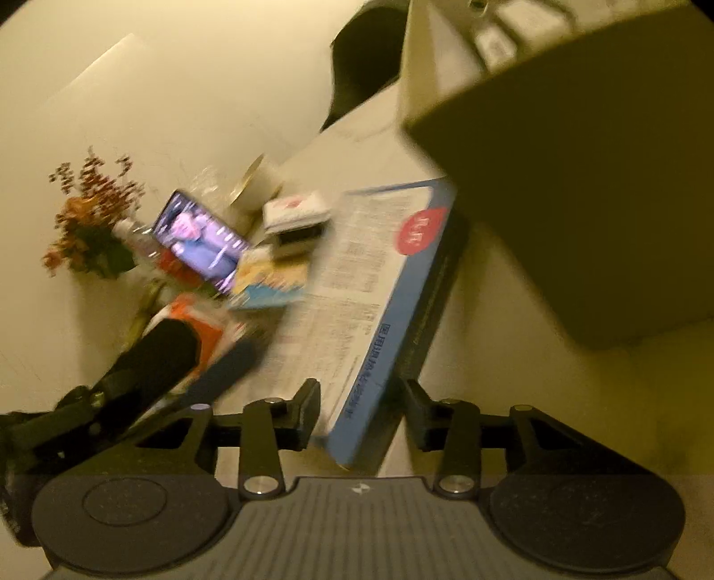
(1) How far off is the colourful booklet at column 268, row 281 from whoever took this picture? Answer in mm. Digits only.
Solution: 285
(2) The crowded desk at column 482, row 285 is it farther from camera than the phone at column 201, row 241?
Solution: No.
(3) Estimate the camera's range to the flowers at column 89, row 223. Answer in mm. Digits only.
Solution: 437
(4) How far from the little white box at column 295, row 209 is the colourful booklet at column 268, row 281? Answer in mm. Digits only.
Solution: 78
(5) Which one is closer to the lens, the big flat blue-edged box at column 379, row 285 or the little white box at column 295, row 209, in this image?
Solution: big flat blue-edged box
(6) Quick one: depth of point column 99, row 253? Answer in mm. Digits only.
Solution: 470
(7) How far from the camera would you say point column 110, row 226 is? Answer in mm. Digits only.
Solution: 469
